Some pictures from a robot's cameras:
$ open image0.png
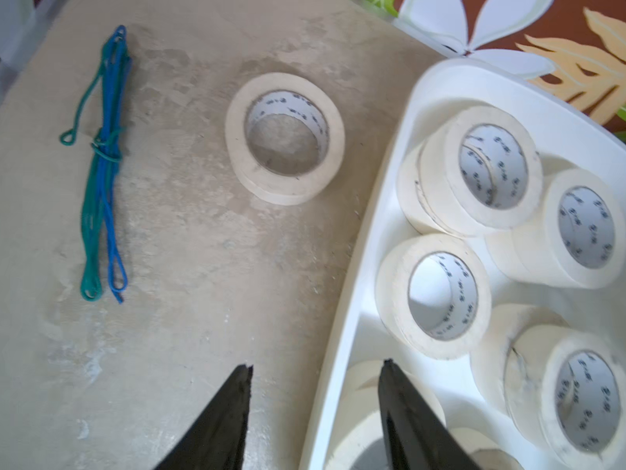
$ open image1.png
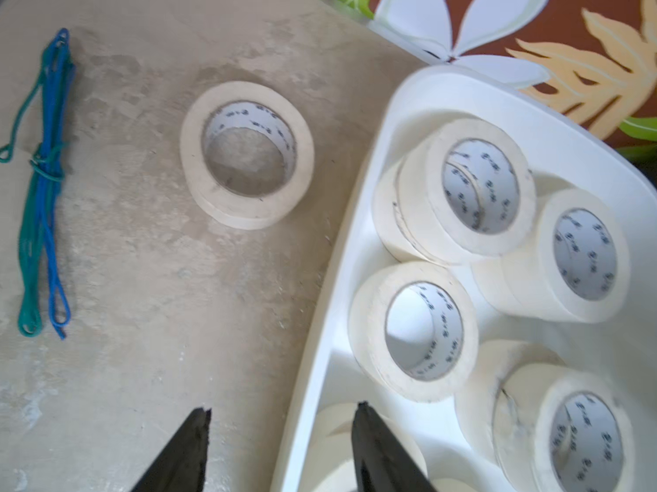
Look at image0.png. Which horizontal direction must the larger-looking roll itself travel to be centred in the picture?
left
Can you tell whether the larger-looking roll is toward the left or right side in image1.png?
right
